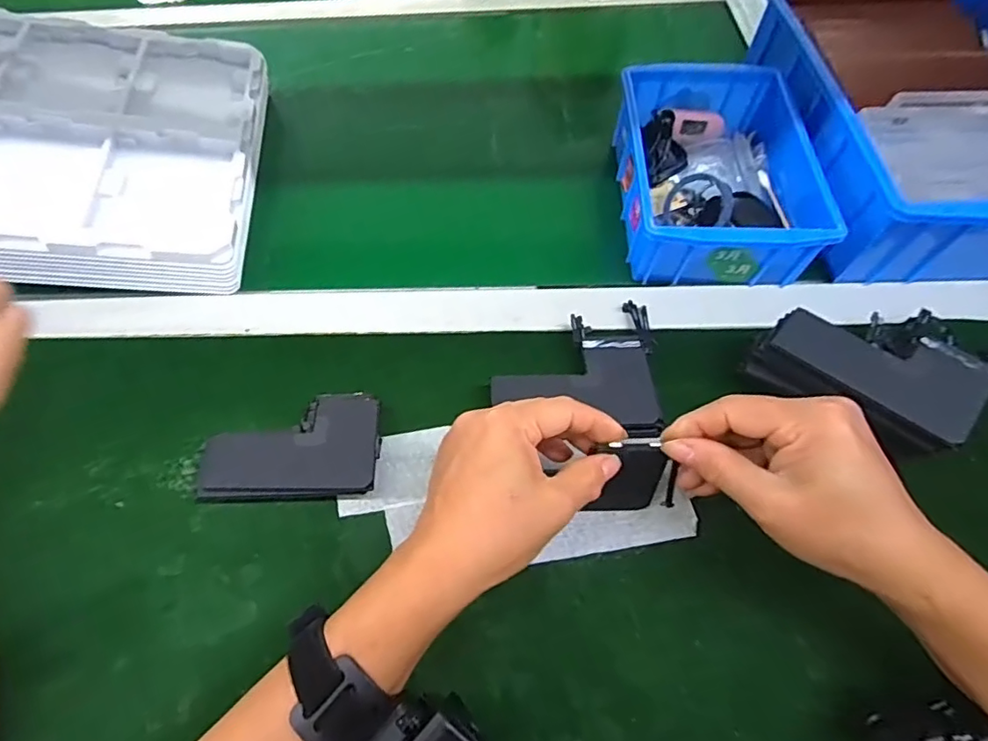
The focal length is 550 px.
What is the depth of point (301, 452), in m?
0.353
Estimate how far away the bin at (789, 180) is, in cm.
45.7
